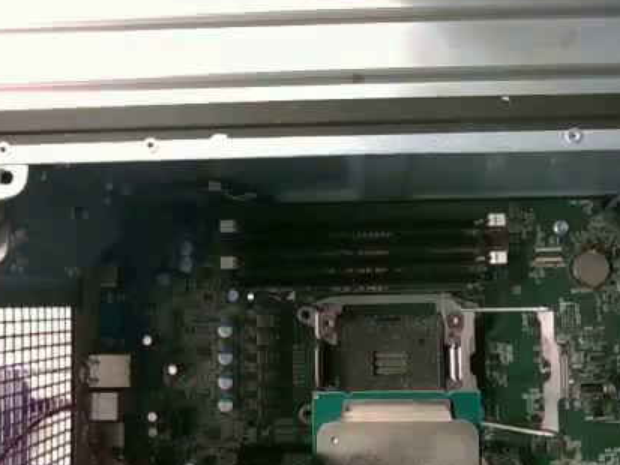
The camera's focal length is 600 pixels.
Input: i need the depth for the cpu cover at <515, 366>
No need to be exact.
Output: 32 cm.
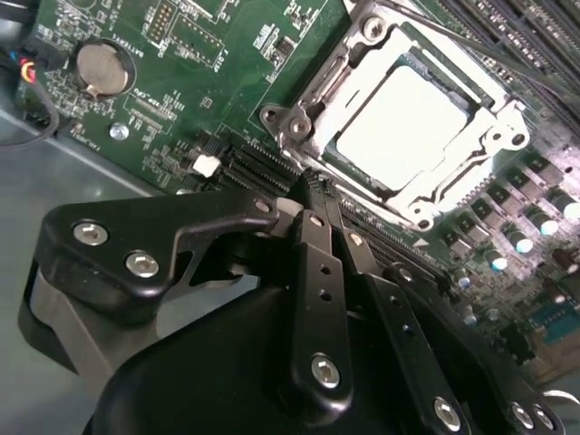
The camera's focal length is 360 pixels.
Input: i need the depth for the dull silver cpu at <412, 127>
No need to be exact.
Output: 15 cm.
